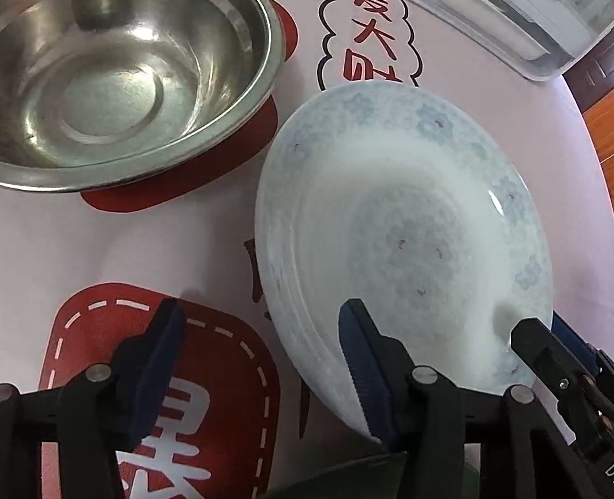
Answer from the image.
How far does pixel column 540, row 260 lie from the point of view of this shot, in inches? 7.0 inches.
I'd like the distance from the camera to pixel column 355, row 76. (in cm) 20.1 centimetres.
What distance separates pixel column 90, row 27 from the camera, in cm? 12.6 centimetres.
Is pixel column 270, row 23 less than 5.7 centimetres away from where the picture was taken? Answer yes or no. No.
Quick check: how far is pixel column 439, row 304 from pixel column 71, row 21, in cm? 24.1 centimetres.
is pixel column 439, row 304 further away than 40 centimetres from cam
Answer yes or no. No.
